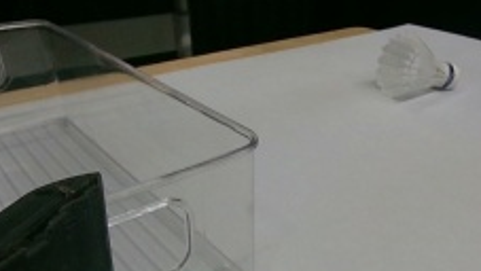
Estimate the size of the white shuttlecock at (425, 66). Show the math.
True size: about 7.7 cm
Edge pixels: (378, 66), (454, 66)
Size in the image = 454 - 378 = 76 px
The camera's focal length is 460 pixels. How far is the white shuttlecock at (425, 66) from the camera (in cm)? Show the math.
Distance = focal length * true size / size in the image = 460 * 7.7 / 76 = 46.6 cm
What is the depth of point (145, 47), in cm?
169.1
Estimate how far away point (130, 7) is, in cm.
170.1
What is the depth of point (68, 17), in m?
1.65
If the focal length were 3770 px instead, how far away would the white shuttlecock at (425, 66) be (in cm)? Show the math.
Distance = focal length * true size / size in the image = 3770 * 7.7 / 76 = 382.0 cm
